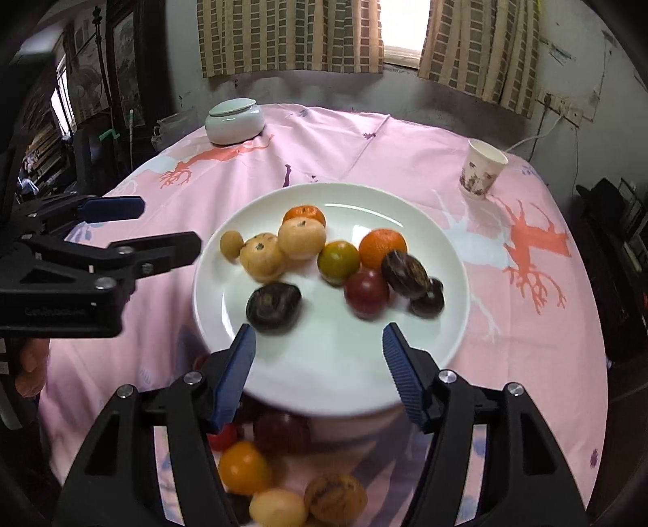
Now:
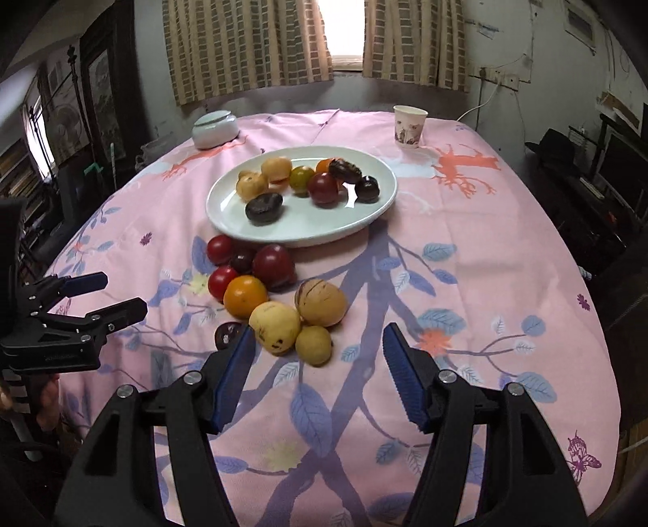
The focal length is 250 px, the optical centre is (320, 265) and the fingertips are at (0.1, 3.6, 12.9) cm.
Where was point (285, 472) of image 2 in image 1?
out of view
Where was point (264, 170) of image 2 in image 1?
[282, 243]
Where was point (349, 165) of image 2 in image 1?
[413, 266]
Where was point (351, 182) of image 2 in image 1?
[410, 297]
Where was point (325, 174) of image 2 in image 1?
[374, 274]
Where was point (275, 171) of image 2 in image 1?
[298, 249]
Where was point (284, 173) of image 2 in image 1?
[311, 252]
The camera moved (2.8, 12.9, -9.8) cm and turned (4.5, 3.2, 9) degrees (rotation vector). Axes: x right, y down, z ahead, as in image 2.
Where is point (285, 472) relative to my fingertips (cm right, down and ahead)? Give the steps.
In image 1: out of view, so can't triangulate
Depth by eye ~ 11.6 cm
Right of the camera ~ -2.2 cm
Down from the camera ~ 13.1 cm
From the fingertips = (right, down, depth) - fingertips = (-2.2, 13.1, 11.6) - (0.1, 3.6, 12.9) = (-2.3, 9.5, -1.3) cm
Between the fingers? no
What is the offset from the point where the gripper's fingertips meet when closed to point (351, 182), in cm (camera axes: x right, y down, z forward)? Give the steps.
In image 1: (410, 297)
Lens distortion: small
Without the rotation = (410, 297) rotated by (-4.5, -3.2, -9) degrees = (401, 303)
Parallax in y = 303 - 182 = 121 px
Pixels from centre = 303 - 265 = 38 px
Depth = (focal length * move down - pixels from centre * move ahead) / parallax = (250 * 12.9 - 38 * (-9.8)) / 121 = (3225 - (-372.4)) / 121 = 3597.4 / 121 = 29.7 cm
Right of the camera ~ 3.8 cm
Down from the camera ~ -10.3 cm
From the fingertips = (right, down, depth) - fingertips = (3.8, -10.3, 29.7) - (0.1, 3.6, 12.9) = (3.7, -13.9, 16.8) cm
Between the fingers? no
